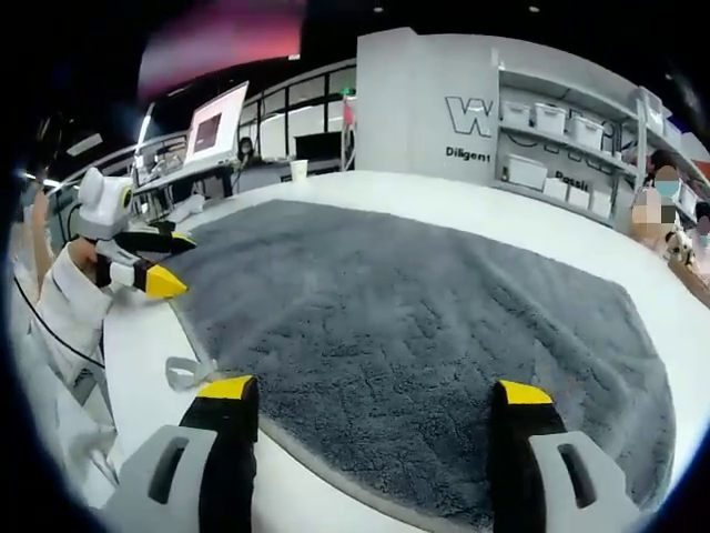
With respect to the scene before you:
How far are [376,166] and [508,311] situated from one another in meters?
2.924

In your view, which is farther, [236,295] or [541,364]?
[236,295]

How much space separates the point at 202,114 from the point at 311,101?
3838 mm

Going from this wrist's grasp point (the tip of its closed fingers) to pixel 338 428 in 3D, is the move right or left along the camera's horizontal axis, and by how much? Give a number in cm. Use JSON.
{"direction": "left", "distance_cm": 2.5}

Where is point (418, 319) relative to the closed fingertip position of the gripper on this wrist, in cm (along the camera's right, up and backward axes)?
(2.5, 2.5, -3.5)

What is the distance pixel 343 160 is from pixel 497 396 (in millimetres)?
3036

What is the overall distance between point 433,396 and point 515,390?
4.3 centimetres

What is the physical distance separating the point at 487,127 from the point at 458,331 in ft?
9.061

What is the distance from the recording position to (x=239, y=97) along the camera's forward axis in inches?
18.03

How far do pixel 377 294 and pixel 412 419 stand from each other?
10.7 centimetres

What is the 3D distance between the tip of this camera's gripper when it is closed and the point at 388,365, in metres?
0.005

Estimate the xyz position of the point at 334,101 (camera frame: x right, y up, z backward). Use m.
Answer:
(-0.569, 2.946, -3.132)

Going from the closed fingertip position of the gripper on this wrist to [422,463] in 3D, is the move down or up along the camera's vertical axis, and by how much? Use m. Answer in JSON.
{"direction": "down", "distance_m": 0.026}

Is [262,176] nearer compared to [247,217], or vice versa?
[247,217]

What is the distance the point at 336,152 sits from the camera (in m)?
2.988

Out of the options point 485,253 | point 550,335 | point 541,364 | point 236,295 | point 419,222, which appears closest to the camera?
point 541,364

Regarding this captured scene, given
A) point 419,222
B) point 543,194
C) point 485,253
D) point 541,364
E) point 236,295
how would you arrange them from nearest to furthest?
1. point 541,364
2. point 236,295
3. point 485,253
4. point 419,222
5. point 543,194

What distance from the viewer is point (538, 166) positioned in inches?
62.20

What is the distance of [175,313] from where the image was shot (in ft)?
0.511

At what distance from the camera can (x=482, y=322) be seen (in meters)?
0.158

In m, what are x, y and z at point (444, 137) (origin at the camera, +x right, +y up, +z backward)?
(0.873, 1.599, -2.258)

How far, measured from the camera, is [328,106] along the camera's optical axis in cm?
322.3

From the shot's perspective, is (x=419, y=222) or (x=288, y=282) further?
(x=419, y=222)

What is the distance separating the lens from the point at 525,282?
205mm

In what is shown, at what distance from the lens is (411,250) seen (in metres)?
0.265

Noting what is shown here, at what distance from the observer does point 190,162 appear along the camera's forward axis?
1.948ft

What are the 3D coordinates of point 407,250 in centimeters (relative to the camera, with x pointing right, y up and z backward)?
(4.5, 3.0, -26.5)
